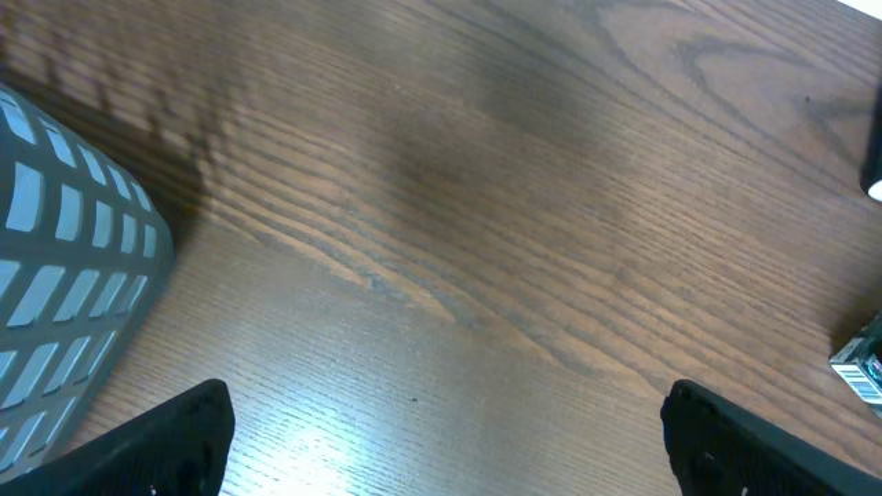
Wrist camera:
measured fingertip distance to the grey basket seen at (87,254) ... 17.6 centimeters
